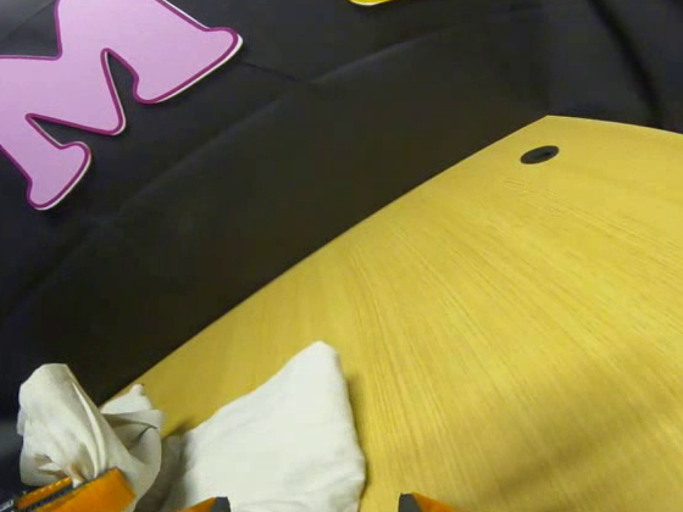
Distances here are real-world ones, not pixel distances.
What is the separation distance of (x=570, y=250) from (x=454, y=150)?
1.100 ft

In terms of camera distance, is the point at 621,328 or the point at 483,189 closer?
the point at 621,328

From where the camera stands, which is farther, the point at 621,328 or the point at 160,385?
the point at 160,385

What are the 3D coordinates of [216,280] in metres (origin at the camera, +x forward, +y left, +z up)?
(0.583, 0.193, -0.040)

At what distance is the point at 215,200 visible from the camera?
52.8 cm

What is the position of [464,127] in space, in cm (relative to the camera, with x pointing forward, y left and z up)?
(56.1, -19.0, 23.3)

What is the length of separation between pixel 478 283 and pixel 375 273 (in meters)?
0.147

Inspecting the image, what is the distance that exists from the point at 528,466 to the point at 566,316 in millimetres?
123

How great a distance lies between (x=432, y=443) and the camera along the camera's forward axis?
21.4cm

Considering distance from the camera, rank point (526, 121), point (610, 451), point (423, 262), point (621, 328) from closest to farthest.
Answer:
1. point (610, 451)
2. point (621, 328)
3. point (423, 262)
4. point (526, 121)

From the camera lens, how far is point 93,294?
0.534 metres

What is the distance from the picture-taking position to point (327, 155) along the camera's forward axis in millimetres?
538

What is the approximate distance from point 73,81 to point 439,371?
0.584 meters

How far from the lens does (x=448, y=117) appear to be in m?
0.548

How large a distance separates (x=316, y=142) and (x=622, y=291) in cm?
42.6

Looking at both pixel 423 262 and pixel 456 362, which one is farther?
pixel 423 262

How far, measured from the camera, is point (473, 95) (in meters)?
0.538

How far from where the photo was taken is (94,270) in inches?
20.47

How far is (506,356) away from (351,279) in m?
0.250

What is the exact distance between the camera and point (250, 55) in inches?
17.70

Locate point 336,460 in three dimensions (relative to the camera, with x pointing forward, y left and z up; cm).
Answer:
(22.2, 0.1, -14.9)

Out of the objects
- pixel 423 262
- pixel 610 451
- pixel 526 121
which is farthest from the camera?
pixel 526 121

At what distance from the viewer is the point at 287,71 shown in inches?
18.57
